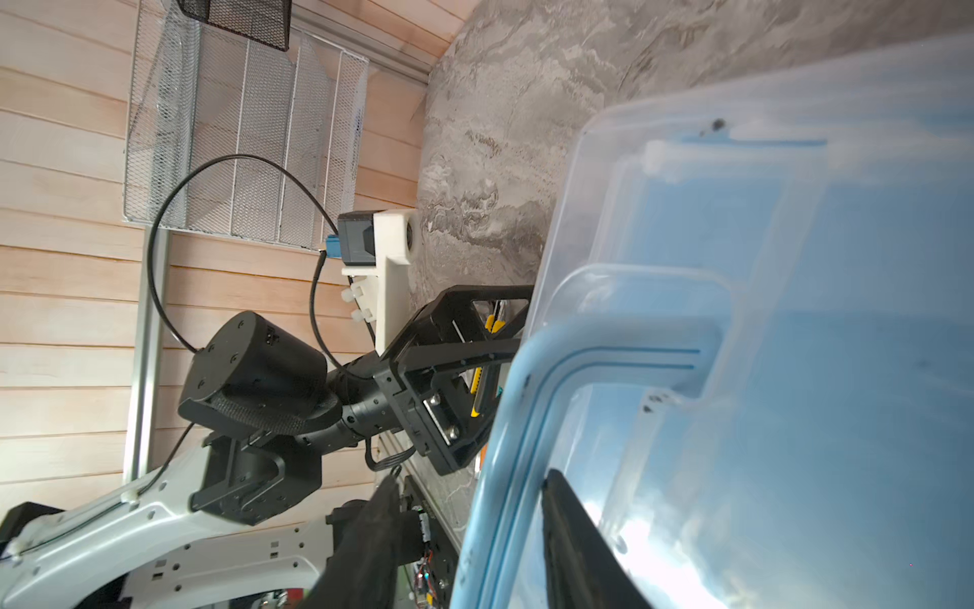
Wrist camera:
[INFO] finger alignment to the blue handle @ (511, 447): 0.5 inches right / 0.8 inches up
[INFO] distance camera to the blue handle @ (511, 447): 3.3 inches
